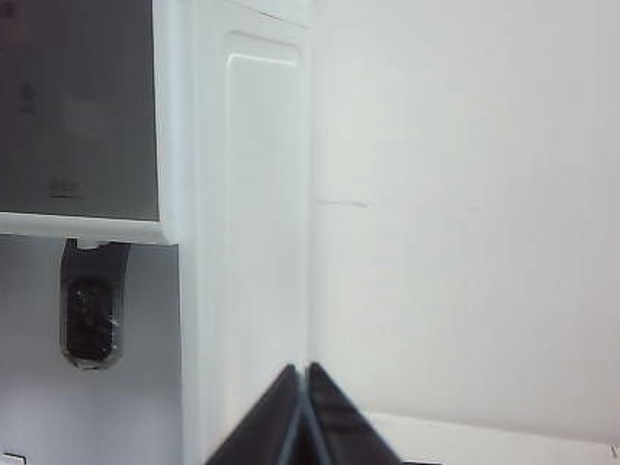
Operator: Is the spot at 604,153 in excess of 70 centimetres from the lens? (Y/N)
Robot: N.
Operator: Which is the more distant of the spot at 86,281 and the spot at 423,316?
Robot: The spot at 423,316.
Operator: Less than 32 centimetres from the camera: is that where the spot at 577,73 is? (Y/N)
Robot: N.
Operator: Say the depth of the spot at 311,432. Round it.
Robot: 8 centimetres.
